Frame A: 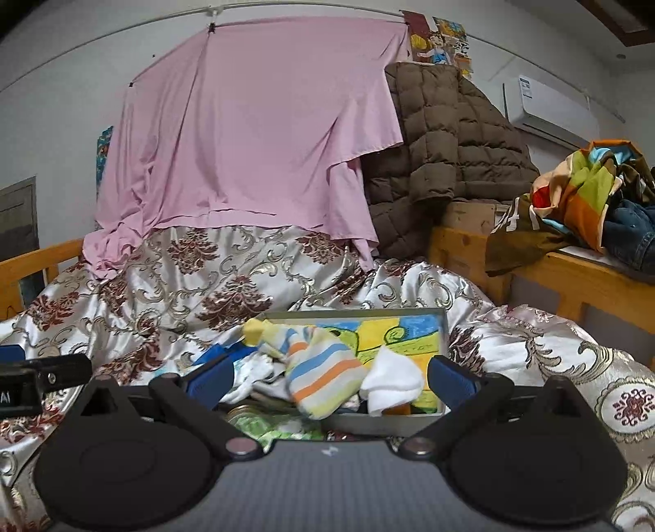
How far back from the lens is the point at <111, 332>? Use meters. That's 0.506 m.
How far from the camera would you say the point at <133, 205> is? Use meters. Roughly 1.013 m from the viewpoint.
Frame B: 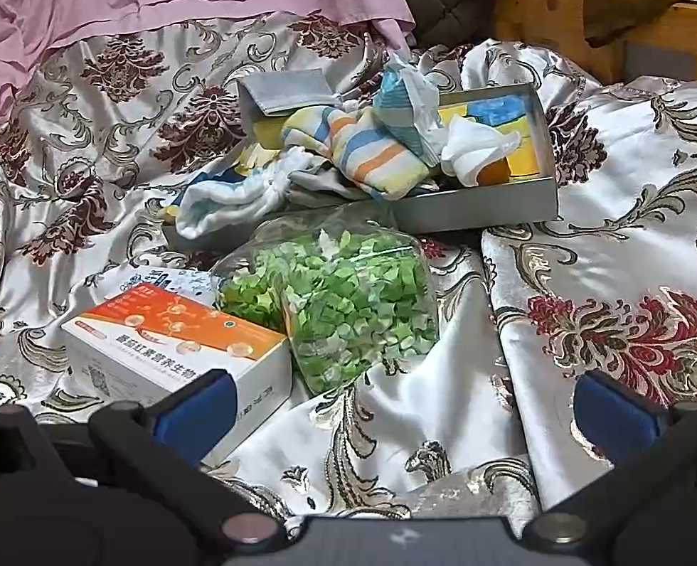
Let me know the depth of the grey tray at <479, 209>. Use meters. Close to 0.380 m.
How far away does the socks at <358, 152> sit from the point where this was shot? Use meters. About 0.375 m.
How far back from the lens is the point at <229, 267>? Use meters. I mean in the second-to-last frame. Around 0.737 m.
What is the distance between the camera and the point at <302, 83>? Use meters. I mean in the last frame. 0.439 m or so.
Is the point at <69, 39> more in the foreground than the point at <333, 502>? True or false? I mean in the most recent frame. false
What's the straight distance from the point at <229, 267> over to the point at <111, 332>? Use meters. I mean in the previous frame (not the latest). It comes to 0.338 m.
